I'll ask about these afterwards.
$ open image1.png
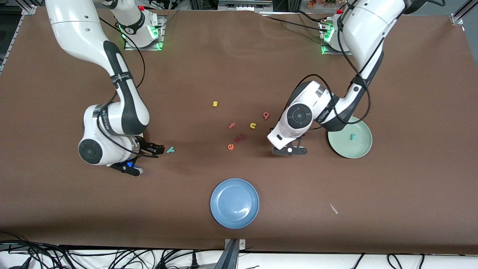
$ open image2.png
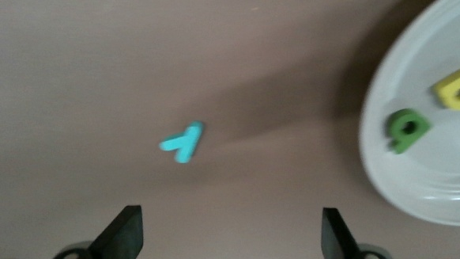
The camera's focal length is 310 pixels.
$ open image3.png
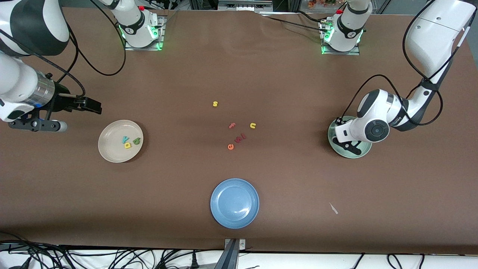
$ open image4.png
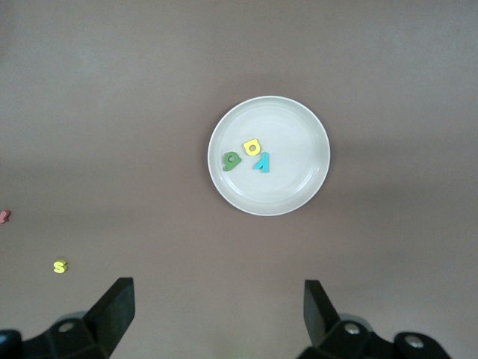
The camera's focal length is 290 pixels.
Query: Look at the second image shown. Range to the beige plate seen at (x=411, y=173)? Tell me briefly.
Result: That's 23.3 cm.
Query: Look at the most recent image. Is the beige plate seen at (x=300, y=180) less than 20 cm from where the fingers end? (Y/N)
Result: N.
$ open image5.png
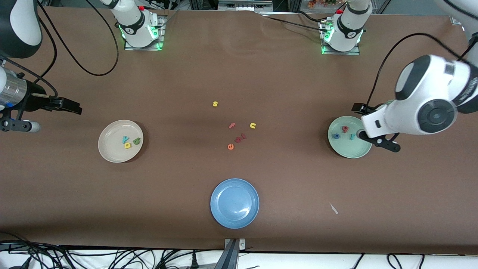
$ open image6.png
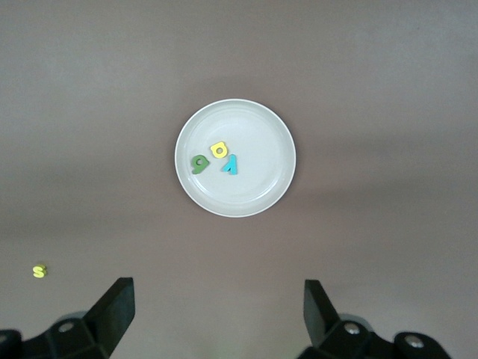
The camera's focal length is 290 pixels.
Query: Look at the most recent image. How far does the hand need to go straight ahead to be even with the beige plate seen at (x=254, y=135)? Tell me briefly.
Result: Around 33.1 cm forward.
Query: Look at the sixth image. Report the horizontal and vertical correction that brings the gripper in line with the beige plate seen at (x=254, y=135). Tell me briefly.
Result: About 3.6 cm to the right and 9.8 cm up.
